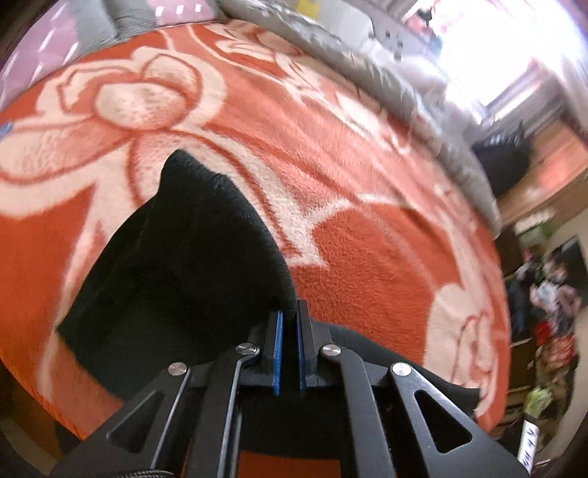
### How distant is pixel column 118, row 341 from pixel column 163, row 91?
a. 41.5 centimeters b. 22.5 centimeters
a

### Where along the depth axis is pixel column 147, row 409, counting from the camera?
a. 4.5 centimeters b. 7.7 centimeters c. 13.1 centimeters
a

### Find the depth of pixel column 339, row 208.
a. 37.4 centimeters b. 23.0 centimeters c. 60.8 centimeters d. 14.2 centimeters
a

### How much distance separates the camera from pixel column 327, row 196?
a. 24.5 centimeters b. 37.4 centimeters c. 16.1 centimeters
b

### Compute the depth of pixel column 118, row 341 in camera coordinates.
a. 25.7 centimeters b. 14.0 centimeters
b

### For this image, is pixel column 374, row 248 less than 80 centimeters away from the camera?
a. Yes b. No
a

